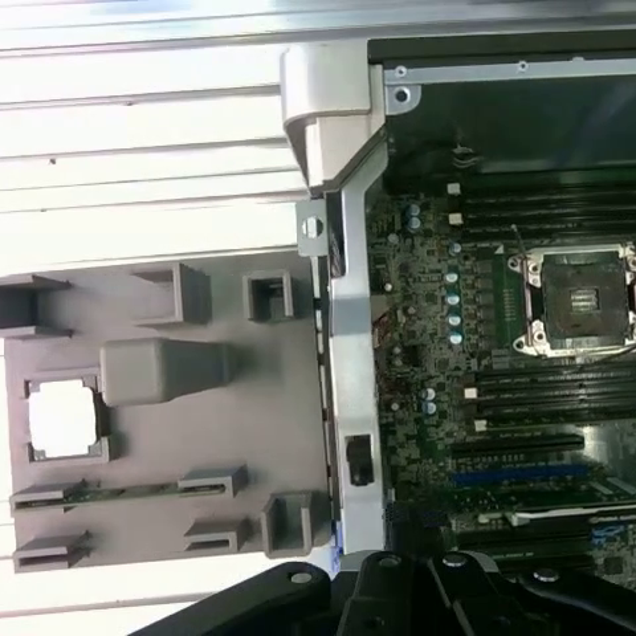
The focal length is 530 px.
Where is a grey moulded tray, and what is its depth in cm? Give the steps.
Location: (191, 436)
Edges: (144, 264), (170, 558)
Apparent size = sqrt((170 - 144)^2 + (558 - 264)^2) = 295 px
Real size ≈ 20.2 cm
Distance = focal length * real size / apparent size = 530 * 20.2 / 295 = 36.3 cm
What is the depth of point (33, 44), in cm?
37.9
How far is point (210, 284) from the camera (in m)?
0.369
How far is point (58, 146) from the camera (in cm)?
37.7
